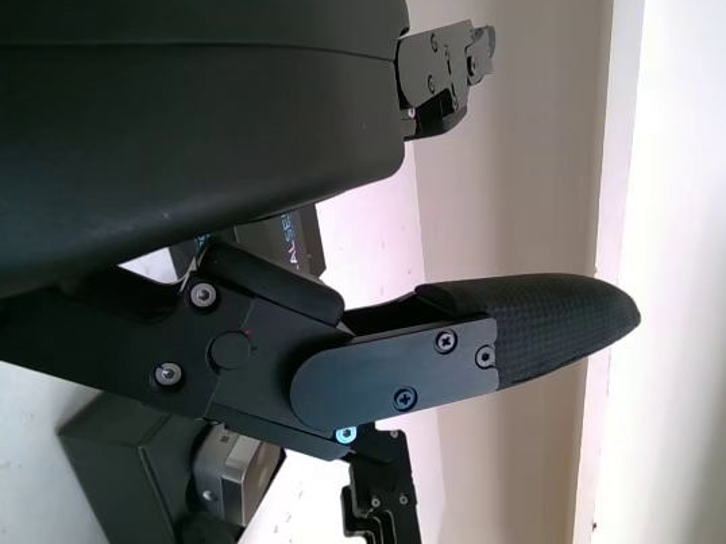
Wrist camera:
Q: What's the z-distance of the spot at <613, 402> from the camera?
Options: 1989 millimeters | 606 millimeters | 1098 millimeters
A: 606 millimeters
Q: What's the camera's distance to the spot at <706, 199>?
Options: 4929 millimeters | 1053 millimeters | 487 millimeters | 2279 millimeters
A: 487 millimeters
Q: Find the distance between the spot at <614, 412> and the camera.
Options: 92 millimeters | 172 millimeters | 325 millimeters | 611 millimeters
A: 611 millimeters
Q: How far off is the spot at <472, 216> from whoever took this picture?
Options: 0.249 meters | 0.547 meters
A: 0.547 meters
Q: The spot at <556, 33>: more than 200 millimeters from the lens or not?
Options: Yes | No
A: Yes
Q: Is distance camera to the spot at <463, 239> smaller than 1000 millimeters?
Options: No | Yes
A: Yes
